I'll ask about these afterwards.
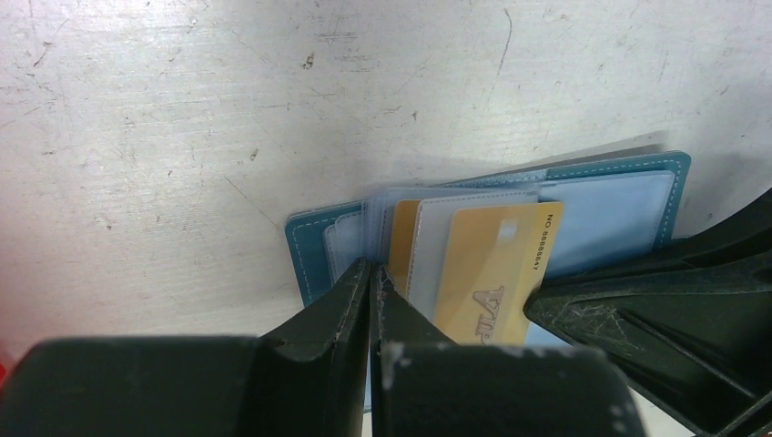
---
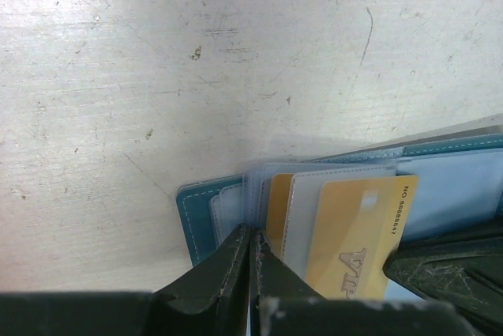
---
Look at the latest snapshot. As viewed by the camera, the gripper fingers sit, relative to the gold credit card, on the left.
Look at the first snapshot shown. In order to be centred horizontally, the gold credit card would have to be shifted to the left.
